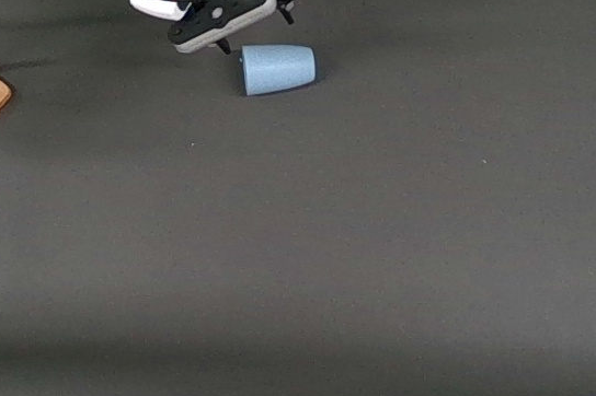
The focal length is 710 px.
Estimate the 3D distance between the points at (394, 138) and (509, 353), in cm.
34.4
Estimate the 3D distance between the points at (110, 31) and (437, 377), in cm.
73.5
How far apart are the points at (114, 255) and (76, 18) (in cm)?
40.8
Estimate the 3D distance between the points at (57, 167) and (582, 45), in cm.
84.4
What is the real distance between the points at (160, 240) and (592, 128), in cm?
66.9
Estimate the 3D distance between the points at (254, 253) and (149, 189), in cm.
18.9
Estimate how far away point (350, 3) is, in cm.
117.8
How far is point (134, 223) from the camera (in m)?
1.067
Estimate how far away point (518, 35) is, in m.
1.146
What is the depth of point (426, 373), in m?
0.974
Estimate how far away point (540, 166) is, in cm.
106.6
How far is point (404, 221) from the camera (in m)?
1.049
